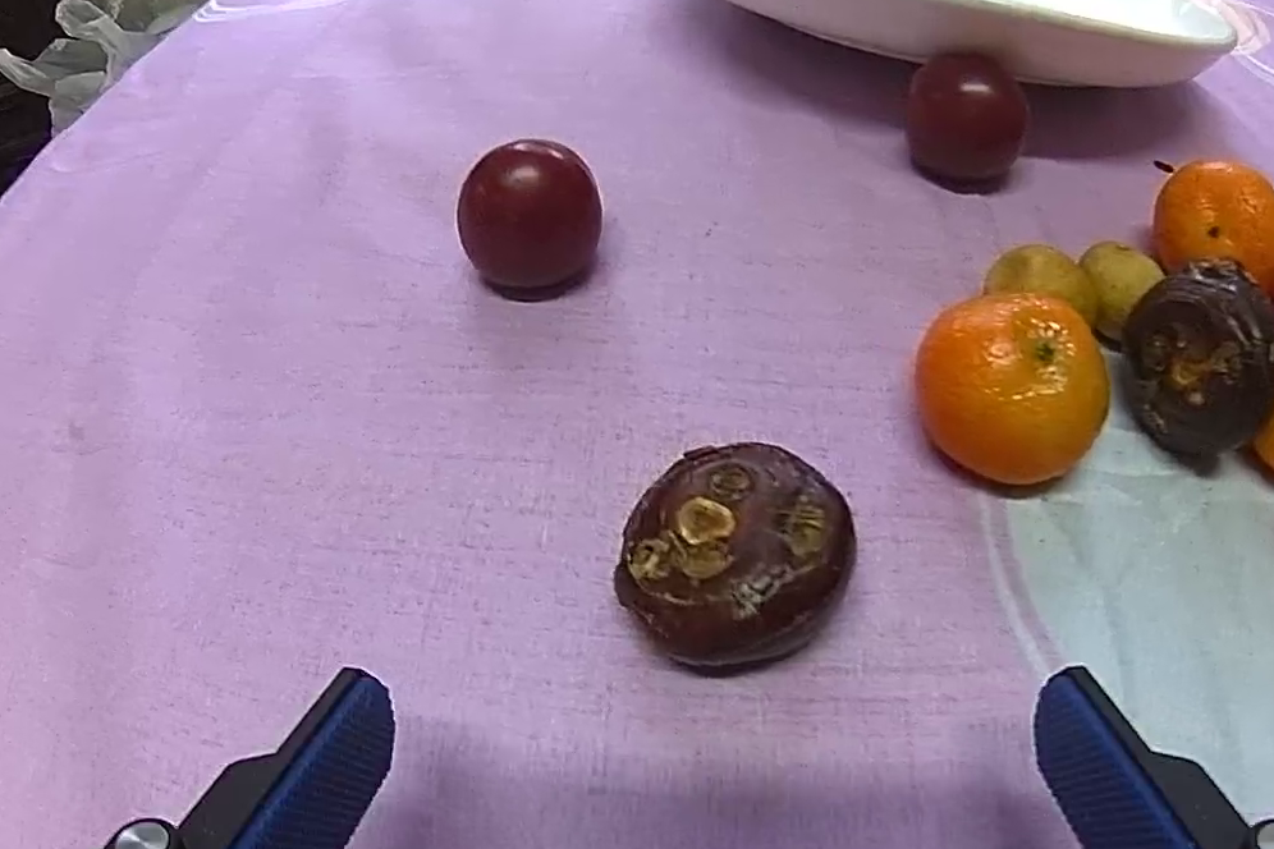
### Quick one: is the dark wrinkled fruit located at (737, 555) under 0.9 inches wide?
Nope

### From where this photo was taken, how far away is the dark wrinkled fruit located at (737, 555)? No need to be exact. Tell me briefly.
Depth: 5 inches.

